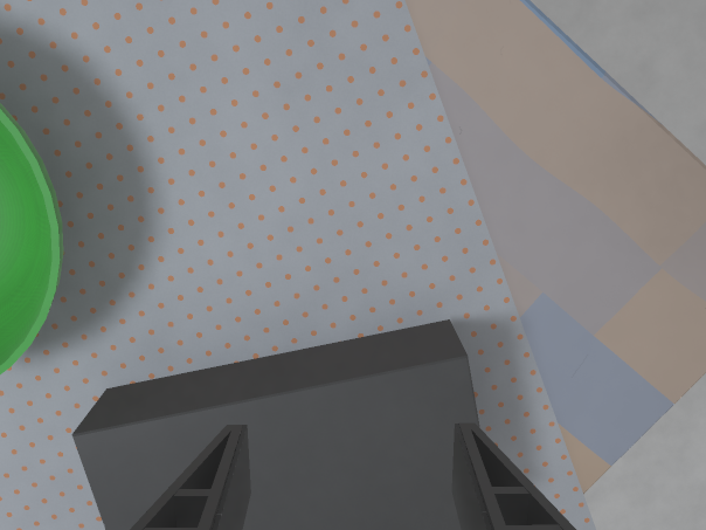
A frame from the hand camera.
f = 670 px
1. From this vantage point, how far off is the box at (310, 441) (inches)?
11.3 inches or so.
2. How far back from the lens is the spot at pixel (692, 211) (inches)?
It's about 12.4 inches away.
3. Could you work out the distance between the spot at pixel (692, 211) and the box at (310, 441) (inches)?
It comes to 8.2 inches.
